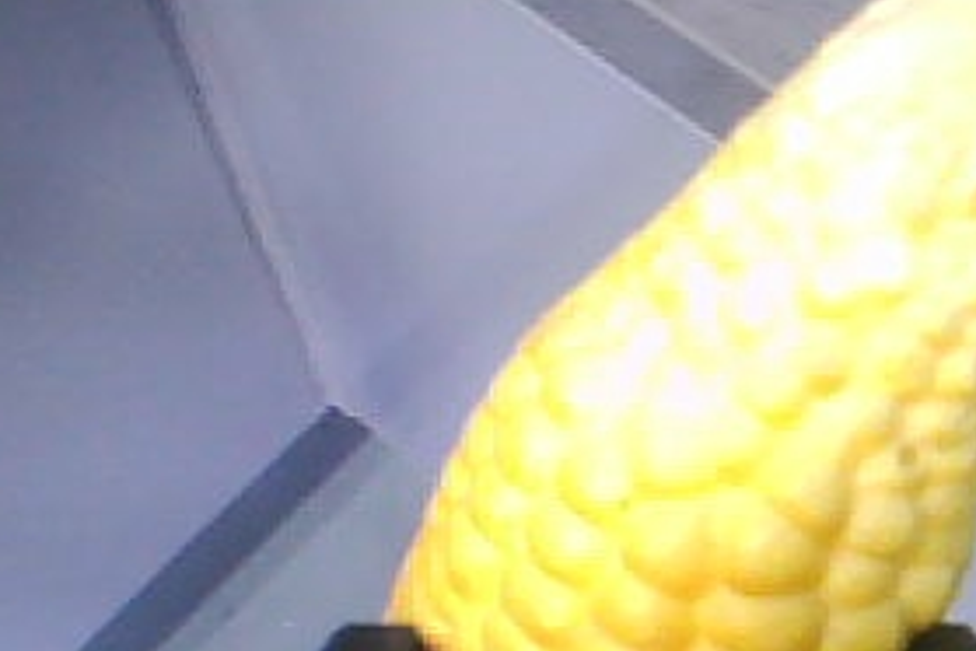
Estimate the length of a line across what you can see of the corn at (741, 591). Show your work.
Actual size ≈ 3.4 cm
Opposite edges: (434, 503), (908, 639)
Size in pixels = √((908 − 434)² + (639 − 503)²) = 493 px
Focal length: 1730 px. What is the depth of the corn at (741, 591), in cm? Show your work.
Depth = focal length × actual size ÷ size in pixels = 1730 × 3.4 ÷ 493 = 11.9 cm
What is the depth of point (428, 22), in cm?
63.3
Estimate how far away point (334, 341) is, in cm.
109.5
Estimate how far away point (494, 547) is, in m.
0.116
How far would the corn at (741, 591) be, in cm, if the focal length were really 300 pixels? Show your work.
Depth = focal length × actual size ÷ size in pixels = 300 × 3.4 ÷ 493 = 2.1 cm
